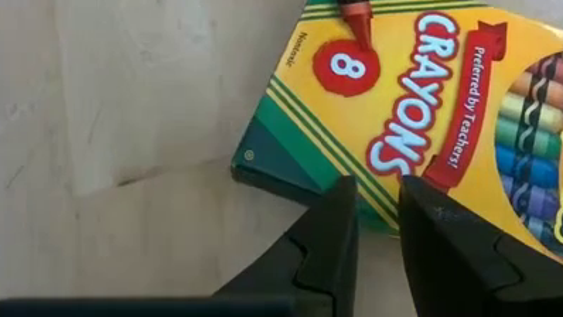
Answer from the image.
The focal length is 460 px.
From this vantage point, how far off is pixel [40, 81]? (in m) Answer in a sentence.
Measured from the camera, pixel [40, 81] is 0.140 metres away.
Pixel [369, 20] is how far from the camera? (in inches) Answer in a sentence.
The distance from the camera to pixel [369, 20] is 5.0 inches.
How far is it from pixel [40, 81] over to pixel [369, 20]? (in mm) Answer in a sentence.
The Euclidean distance from pixel [40, 81] to pixel [369, 20] measures 96 millimetres.
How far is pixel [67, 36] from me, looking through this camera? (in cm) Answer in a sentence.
Along the camera's viewing axis, pixel [67, 36] is 14.4 centimetres out.
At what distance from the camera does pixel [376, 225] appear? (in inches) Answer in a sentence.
In this image, the depth of pixel [376, 225] is roughly 4.4 inches.
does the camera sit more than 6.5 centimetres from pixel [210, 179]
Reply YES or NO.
YES
